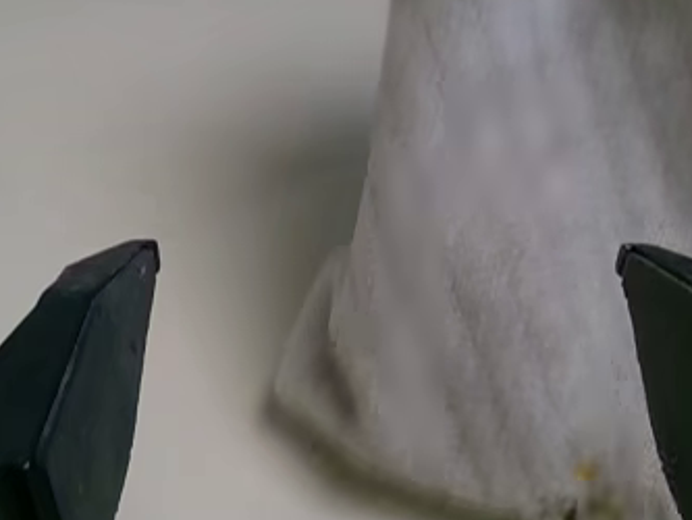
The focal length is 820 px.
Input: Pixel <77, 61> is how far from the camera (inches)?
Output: 18.0
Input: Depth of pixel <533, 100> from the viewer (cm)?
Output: 22.2
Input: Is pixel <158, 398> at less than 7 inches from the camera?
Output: No
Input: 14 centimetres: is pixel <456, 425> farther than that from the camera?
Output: Yes
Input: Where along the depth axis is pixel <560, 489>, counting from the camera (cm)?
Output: 23.5
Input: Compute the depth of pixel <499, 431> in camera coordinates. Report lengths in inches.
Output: 9.3
